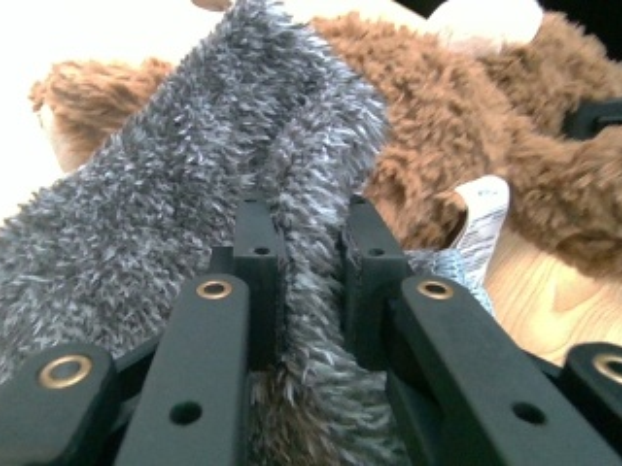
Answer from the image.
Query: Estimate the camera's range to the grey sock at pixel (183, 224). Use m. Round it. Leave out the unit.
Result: 0.13
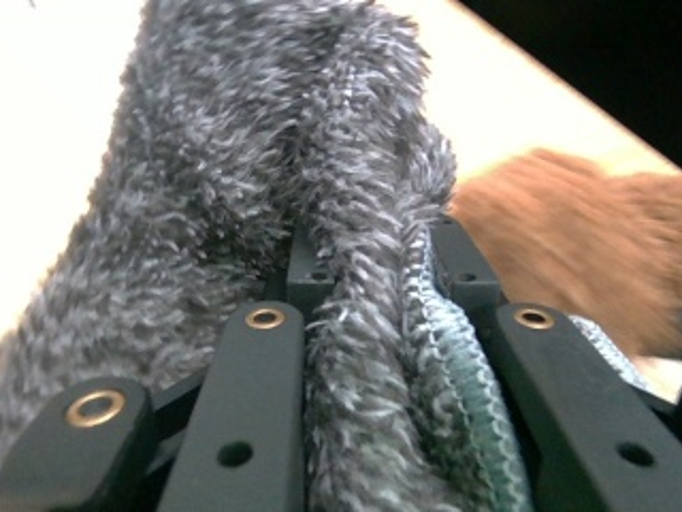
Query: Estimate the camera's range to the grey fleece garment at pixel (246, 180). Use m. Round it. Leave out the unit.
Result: 0.11
